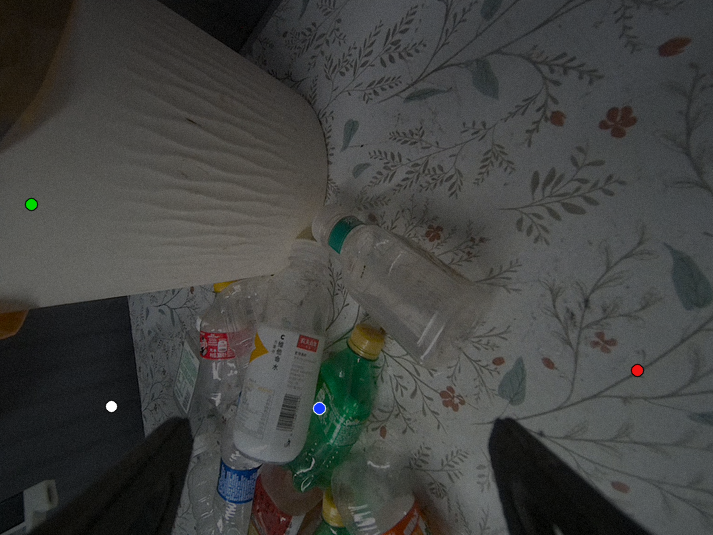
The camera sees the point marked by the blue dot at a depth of 294 mm.
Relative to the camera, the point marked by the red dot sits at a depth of 189 mm.
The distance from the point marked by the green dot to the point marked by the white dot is 756 mm.
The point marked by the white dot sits 697 mm from the camera.
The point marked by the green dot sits 149 mm from the camera.
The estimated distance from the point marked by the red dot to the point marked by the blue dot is 234 mm.
